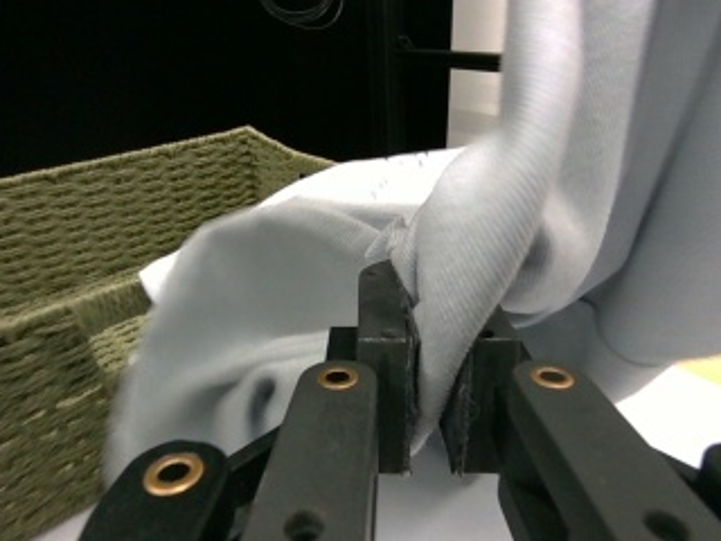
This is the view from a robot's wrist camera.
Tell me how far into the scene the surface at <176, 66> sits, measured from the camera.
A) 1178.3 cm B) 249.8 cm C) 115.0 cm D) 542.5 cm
C
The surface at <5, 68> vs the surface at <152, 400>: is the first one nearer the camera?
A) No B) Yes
A
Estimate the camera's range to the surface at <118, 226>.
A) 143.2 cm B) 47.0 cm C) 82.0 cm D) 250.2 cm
B
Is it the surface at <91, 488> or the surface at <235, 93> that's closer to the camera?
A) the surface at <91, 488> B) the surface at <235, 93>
A
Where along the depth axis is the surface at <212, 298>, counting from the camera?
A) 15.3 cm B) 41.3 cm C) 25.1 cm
A
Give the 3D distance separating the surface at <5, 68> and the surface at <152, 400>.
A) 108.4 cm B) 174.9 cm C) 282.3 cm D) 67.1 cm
A
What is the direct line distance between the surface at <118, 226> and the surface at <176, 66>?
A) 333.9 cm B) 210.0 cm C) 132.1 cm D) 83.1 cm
D
